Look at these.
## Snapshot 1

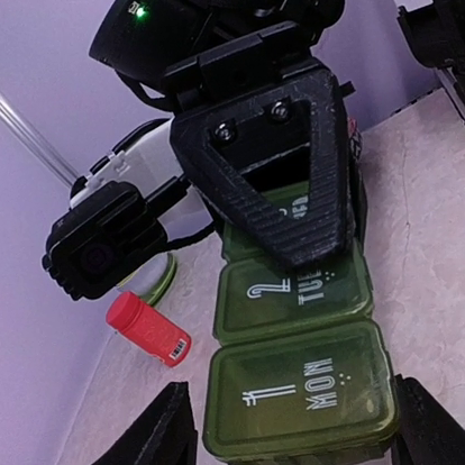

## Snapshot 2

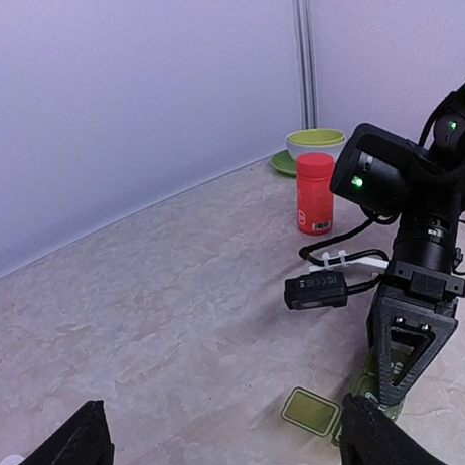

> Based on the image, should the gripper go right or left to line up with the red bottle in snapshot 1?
left
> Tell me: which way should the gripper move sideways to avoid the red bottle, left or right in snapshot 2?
left
